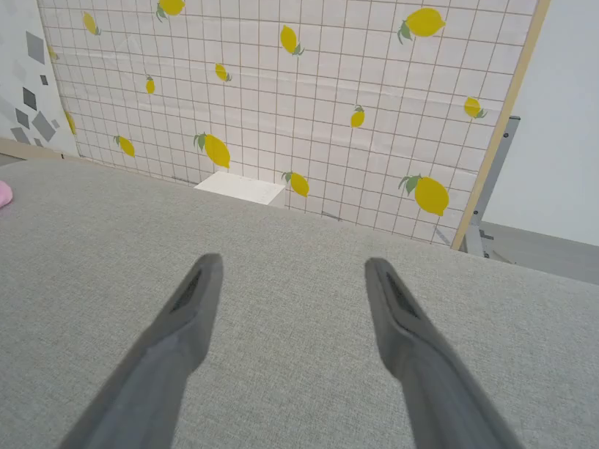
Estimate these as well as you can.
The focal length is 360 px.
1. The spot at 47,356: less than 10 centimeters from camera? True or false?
false
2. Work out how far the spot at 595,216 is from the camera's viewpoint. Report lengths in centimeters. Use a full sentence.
The camera is separated from the spot at 595,216 by 94.4 centimeters.
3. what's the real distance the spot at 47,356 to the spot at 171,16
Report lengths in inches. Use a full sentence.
Between the spot at 47,356 and the spot at 171,16, the distance is 35.7 inches.
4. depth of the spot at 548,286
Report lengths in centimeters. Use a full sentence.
From where the picture was taken, the spot at 548,286 is about 36.9 centimeters away.
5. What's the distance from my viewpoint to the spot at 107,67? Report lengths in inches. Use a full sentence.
The estimated depth of the spot at 107,67 from the camera is 40.5 inches.
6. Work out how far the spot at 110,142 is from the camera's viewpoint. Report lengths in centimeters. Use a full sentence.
The camera sees the spot at 110,142 at a depth of 117.2 centimeters.
